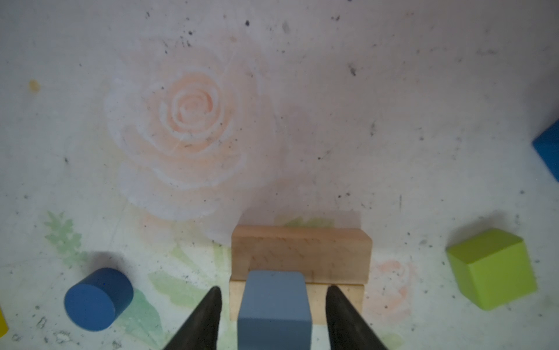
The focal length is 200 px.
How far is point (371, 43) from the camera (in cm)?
10.0
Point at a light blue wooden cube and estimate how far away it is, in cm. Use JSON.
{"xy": [274, 305], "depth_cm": 8.2}
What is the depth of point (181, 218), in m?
0.118
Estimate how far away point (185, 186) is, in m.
0.115
